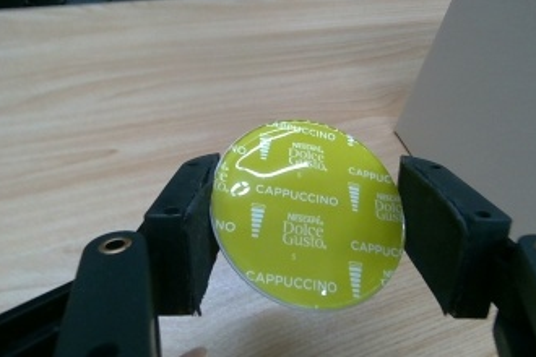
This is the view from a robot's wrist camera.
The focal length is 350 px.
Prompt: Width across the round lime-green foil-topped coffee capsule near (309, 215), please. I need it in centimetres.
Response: 4.5 cm

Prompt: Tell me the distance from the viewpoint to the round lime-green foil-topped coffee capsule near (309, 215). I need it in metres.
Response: 0.078 m

